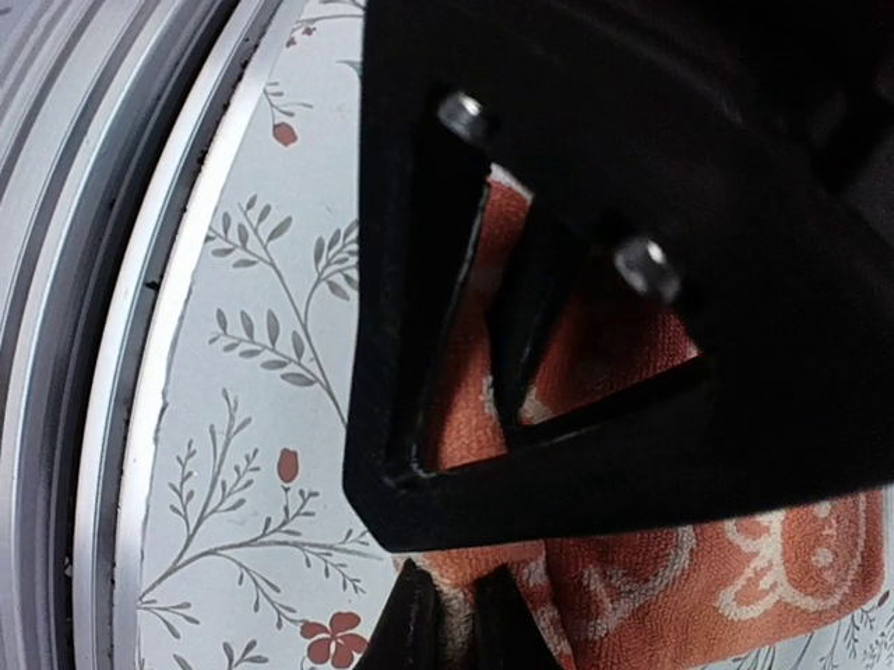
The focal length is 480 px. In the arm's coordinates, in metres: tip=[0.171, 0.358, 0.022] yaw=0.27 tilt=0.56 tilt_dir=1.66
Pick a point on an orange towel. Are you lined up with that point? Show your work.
Orange towel: pixel (675, 599)
Where the gripper would land: (455, 574)
Gap right in the picture ≈ 0.055 m
Gap up in the picture ≈ -0.015 m
Picture right, in the arm's axes = (cos(yaw), sin(yaw)) = (cos(0.27), sin(0.27)) = (0.964, 0.267)
Picture up, in the arm's axes = (-sin(yaw), cos(yaw)) = (-0.267, 0.964)
Move = gap right · picture right + gap up · picture up = 0.055 · (0.964, 0.267) + (-0.015) · (-0.267, 0.964) = (0.057, 0.000) m
New position = tip + move = (0.171, 0.358) + (0.057, 0.000) = (0.228, 0.358) m
Length of the move = √(0.057² + 0.000²) = 0.057 m
Lined up (within 0.02 m)? 0.057 ≥ 0.02, so no
